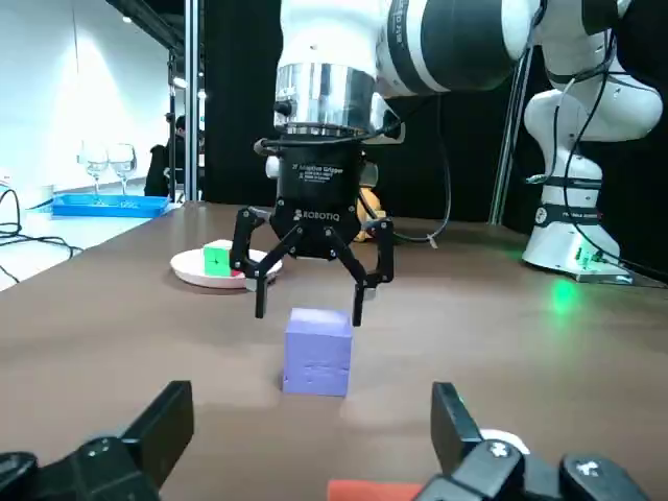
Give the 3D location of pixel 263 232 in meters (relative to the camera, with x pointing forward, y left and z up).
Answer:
(1.039, 0.185, 0.062)

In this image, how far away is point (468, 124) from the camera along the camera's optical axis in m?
1.48

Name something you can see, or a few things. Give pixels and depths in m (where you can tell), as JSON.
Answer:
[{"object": "orange block", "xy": [386, 490]}, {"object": "purple block", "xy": [318, 350], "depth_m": 0.356}]

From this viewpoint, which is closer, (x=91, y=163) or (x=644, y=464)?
(x=644, y=464)

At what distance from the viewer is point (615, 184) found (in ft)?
3.03

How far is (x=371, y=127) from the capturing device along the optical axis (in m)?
0.37

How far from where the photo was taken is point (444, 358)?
1.510 ft

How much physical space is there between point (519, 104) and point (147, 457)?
1.62 m

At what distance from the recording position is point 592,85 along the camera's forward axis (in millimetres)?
794

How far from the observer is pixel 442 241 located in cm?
113.8

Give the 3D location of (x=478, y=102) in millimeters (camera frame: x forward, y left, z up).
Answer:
(1463, -518, 558)

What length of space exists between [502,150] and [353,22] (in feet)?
4.31

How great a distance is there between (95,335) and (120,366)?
0.268 ft

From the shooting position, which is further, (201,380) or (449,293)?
(449,293)

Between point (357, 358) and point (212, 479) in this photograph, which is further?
point (357, 358)

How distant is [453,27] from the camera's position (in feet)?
1.29

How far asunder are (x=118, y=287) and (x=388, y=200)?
43.93 inches

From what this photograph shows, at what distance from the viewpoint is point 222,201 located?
147.1 centimetres
